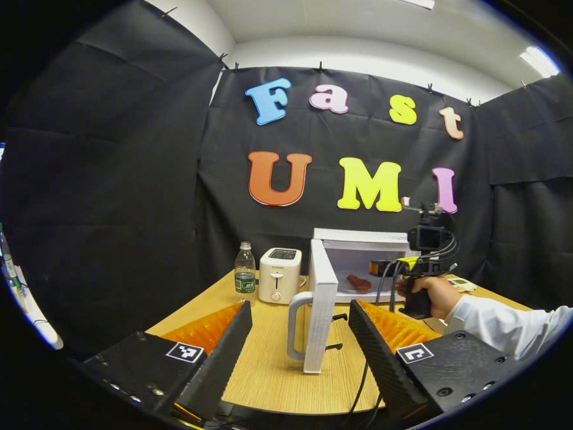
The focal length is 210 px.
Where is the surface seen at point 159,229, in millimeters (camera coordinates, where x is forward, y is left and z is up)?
(749, 533, -70)

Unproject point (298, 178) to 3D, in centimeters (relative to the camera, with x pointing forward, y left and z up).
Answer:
(98.3, -5.5, 20.0)

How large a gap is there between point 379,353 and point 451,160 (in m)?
1.294

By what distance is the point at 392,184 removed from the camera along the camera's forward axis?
0.939 metres

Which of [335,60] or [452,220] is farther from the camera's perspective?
[335,60]

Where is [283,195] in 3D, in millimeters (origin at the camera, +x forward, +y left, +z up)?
(982, 13, 103)

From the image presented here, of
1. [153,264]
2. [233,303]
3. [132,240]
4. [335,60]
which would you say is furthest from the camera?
[335,60]

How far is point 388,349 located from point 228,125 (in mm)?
1146

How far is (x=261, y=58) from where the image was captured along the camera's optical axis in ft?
3.437

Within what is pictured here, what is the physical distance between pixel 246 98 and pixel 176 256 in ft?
3.322

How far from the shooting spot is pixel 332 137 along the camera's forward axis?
98.3 centimetres

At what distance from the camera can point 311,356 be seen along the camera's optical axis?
246 mm

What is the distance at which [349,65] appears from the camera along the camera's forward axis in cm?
98.4

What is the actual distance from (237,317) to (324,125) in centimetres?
108.7

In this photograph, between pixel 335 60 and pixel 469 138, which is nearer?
pixel 469 138

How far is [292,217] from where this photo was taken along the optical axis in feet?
3.206

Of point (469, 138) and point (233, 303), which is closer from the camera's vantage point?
point (233, 303)

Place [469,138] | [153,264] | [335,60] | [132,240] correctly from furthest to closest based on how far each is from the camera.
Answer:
[335,60], [469,138], [153,264], [132,240]

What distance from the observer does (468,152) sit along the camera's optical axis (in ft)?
2.834

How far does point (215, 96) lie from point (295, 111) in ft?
1.571

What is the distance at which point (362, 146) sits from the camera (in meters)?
0.968

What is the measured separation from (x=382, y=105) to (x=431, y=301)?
1169mm

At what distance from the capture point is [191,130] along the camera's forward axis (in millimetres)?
847
